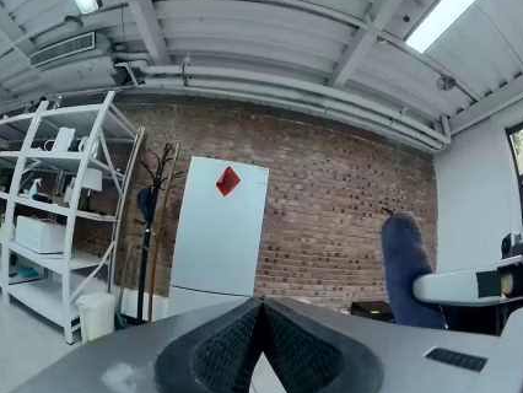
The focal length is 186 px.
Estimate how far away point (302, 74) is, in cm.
181.9
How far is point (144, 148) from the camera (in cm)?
175.0
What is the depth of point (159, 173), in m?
1.47
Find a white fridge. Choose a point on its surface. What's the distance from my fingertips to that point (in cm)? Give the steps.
Where the fingertips would meet: at (271, 294), depth ≈ 11.0 cm
White fridge: at (218, 226), depth ≈ 112.7 cm
Ahead = object depth - fingertip depth = 112.7 - 11.0 = 101.7 cm
Right of the fingertips ≈ -25.8 cm
Down from the fingertips ≈ 5.5 cm
Total distance = √(ahead² + right² + down²) = √(101.7² + (-25.8)² + 5.5²) = 105.1 cm
